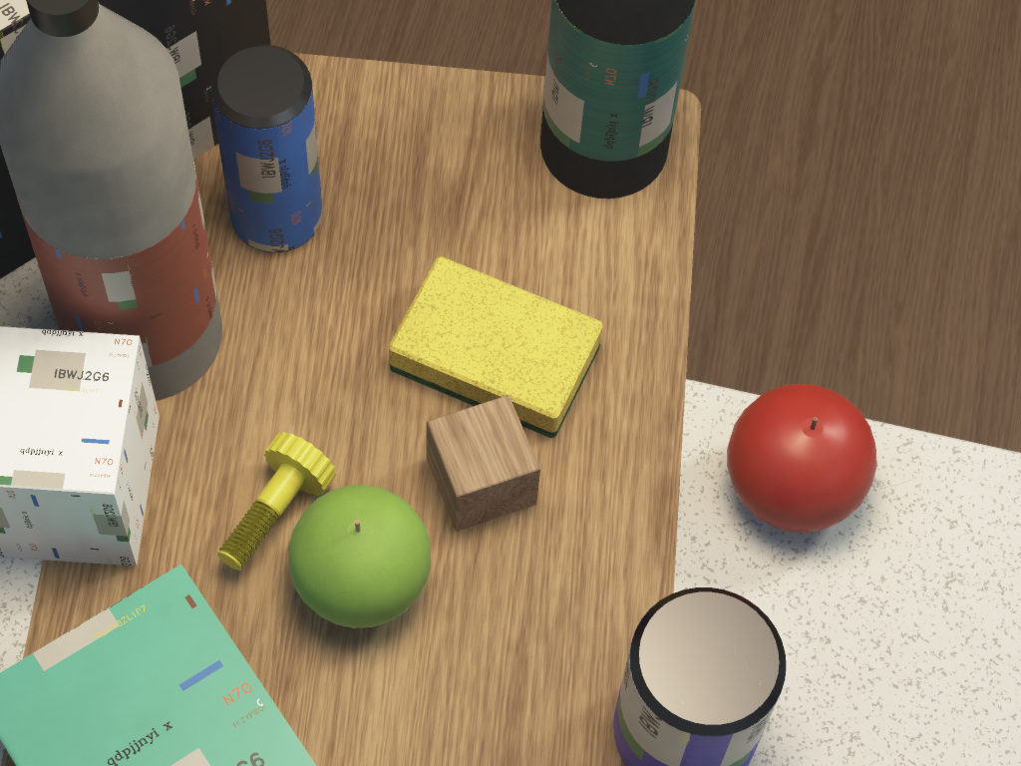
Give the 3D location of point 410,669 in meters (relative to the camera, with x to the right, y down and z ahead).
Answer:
(-0.052, 0.149, 1.115)

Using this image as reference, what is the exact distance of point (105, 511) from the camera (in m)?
1.07

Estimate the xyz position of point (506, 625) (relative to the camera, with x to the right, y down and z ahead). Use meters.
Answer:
(-0.002, 0.128, 1.128)

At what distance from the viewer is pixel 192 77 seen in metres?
1.19

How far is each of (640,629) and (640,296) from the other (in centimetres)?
26.6

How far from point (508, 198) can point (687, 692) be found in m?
0.36

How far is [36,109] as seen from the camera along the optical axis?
0.96 meters

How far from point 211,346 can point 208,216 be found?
0.312ft

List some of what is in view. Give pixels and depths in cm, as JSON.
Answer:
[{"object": "can", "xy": [268, 147], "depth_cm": 112.7}]

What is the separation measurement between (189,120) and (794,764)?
49.1cm

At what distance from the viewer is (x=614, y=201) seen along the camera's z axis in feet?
4.10

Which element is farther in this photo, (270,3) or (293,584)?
(270,3)

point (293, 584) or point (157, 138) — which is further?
point (293, 584)

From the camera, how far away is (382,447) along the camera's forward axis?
3.849 feet

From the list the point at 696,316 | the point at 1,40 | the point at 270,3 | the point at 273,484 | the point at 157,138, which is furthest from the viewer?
the point at 270,3

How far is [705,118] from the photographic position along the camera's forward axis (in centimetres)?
211.0

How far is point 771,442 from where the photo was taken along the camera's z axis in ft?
3.63

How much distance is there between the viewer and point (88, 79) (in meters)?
0.95
